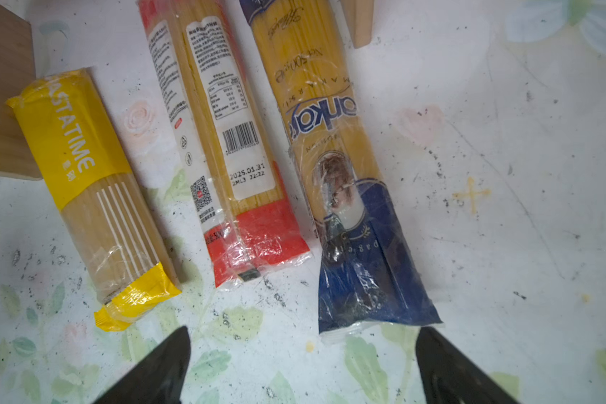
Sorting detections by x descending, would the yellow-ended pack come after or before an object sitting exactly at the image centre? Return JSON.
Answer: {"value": "after"}
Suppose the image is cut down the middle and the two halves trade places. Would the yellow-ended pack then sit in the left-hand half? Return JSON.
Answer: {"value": "no"}
